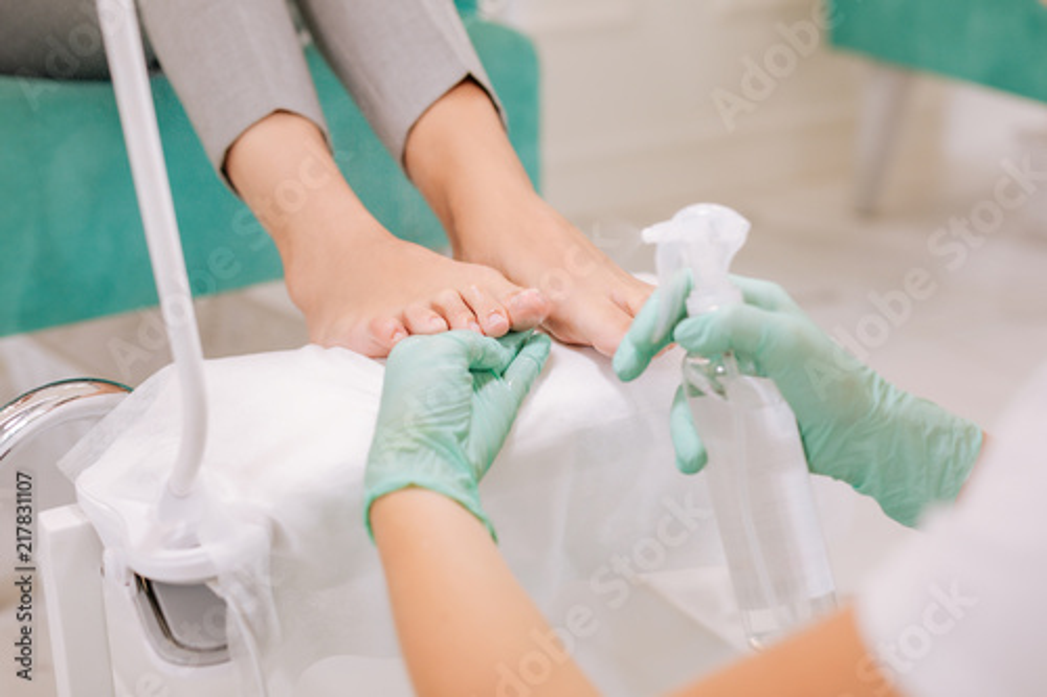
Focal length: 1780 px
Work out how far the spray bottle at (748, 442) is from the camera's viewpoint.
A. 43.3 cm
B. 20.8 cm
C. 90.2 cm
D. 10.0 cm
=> C. 90.2 cm
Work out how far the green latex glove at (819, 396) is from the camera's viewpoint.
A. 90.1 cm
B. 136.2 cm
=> A. 90.1 cm
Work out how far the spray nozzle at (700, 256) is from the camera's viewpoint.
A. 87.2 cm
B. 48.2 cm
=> A. 87.2 cm
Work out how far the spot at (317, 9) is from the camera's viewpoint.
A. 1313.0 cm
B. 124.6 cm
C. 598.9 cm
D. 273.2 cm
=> B. 124.6 cm
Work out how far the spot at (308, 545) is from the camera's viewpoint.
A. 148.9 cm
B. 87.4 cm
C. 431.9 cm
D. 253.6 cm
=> B. 87.4 cm
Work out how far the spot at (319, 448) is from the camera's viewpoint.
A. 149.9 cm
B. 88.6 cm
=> B. 88.6 cm
